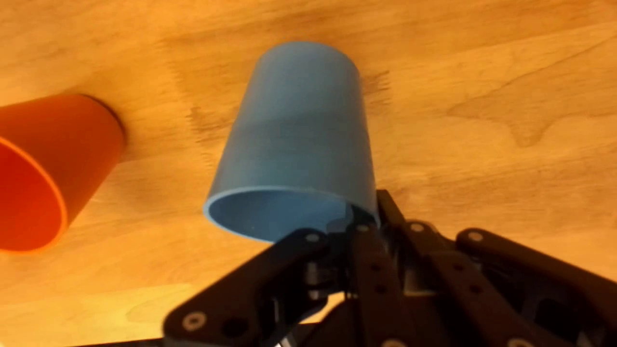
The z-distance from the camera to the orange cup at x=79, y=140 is 20.2 cm.
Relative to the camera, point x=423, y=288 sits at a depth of 10.8 cm.
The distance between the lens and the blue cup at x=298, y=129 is 13.6 cm.
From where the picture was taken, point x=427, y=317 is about 8.7 cm away.
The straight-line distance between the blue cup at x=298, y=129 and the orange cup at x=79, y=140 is 14.2 cm.
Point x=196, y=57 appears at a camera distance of 22.0 cm.
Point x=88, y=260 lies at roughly 31.5 cm from the camera.
